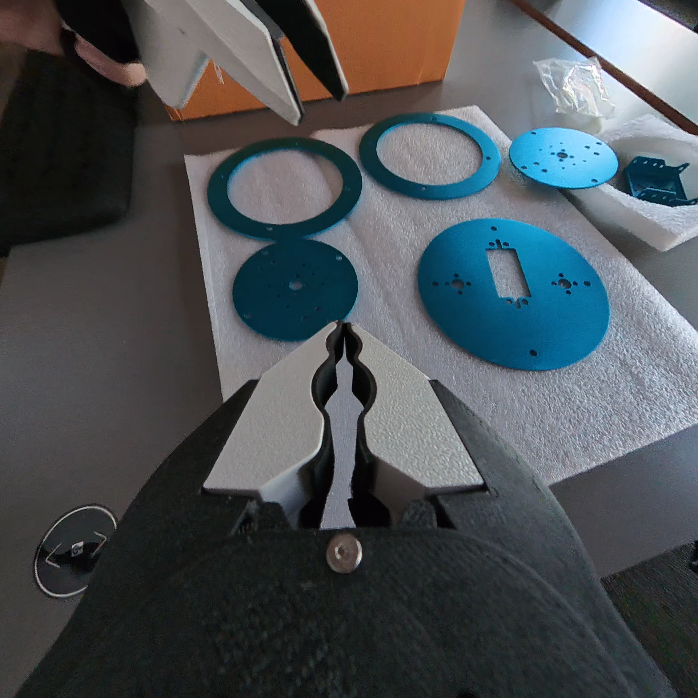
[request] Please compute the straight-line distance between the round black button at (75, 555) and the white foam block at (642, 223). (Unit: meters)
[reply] 0.379 m.
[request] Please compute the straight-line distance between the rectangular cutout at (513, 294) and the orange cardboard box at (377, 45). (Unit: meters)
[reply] 0.271 m.
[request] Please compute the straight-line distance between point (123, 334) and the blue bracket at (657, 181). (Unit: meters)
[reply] 0.423 m.
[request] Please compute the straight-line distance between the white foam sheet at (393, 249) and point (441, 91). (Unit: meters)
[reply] 0.232 m.
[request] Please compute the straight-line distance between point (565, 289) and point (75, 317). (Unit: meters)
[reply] 0.312 m.
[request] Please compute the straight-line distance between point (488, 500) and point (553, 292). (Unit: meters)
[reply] 0.177 m.
